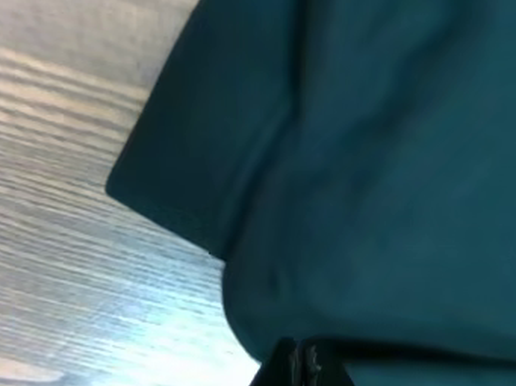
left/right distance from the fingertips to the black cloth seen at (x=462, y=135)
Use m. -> 0.073 right
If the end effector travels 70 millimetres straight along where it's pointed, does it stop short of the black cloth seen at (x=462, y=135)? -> Yes
